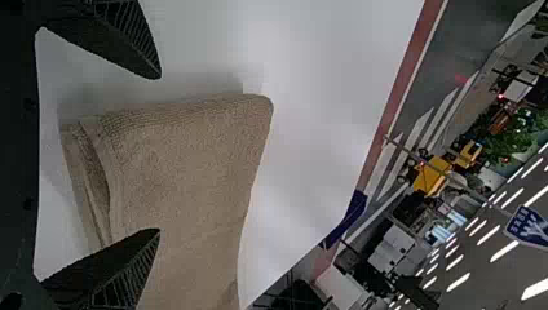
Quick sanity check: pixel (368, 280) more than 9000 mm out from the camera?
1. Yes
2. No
2. No
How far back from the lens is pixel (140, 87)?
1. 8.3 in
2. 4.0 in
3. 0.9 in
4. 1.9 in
1. 8.3 in
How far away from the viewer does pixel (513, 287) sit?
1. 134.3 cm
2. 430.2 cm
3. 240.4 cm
2. 430.2 cm
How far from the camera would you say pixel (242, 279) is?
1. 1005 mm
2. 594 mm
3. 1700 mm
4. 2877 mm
2. 594 mm
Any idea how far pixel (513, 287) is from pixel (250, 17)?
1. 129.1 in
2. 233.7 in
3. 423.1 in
2. 233.7 in
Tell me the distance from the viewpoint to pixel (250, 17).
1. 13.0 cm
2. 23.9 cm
2. 23.9 cm
